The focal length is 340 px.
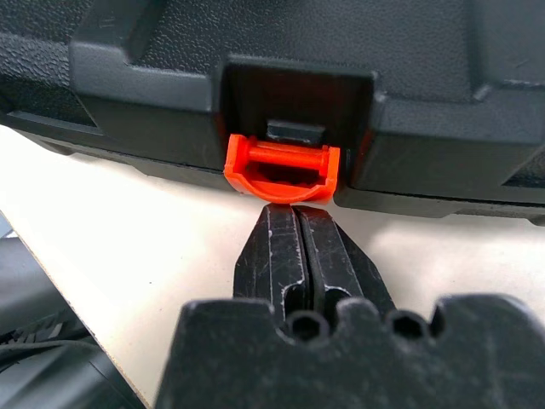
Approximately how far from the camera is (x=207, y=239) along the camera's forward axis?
0.124 meters

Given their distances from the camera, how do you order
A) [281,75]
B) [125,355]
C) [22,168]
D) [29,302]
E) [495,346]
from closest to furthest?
[495,346]
[281,75]
[125,355]
[22,168]
[29,302]

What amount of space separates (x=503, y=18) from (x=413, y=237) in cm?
7.3

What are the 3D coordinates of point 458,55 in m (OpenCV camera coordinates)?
(0.036, -0.028, 0.064)

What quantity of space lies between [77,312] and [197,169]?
6.9 cm

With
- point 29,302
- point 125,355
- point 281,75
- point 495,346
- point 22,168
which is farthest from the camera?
point 29,302

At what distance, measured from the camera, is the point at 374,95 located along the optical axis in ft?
0.203

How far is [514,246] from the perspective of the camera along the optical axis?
0.389ft

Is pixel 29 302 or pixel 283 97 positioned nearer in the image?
pixel 283 97

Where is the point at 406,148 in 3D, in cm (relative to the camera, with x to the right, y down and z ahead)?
(2.5, -1.0, 6.2)

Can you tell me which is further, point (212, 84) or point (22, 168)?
point (22, 168)

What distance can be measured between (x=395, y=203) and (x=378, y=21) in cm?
4.3

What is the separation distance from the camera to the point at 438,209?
0.090m

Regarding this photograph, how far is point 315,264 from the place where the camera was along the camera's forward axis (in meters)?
0.068

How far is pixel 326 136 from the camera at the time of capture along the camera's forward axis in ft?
0.255

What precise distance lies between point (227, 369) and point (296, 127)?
5.2 cm

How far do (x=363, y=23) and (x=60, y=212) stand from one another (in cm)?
12.5

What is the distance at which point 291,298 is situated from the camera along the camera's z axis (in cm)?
6.2

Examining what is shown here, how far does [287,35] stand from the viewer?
6.8 centimetres

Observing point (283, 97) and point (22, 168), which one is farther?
point (22, 168)

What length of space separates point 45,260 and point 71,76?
0.083m

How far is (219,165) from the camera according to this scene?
0.085 metres

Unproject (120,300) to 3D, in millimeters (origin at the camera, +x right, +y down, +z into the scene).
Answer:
(-52, 34, 117)
